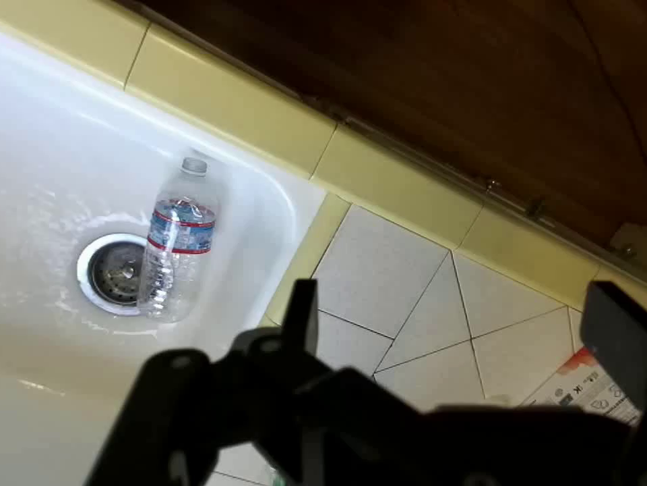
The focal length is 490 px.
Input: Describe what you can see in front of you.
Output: A clear plastic bottle with a blue and red label lies in a white sink beside a metal drain. Next to the sink is a white tiled counter with a yellow tile border, and a dark brown wooden surface is beyond it. Part of a printed package sits on the counter at the right, and your black gripper covers the bottom of the view.
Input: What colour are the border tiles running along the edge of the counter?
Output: The border tiles are pale yellow.
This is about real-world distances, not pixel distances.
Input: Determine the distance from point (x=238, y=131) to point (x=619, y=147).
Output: around 146.3 centimeters
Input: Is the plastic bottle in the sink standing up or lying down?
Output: Lying on its side.
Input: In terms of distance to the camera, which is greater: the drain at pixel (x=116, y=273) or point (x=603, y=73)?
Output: point (x=603, y=73)
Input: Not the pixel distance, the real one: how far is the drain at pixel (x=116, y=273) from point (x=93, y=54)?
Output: around 32.3 centimeters
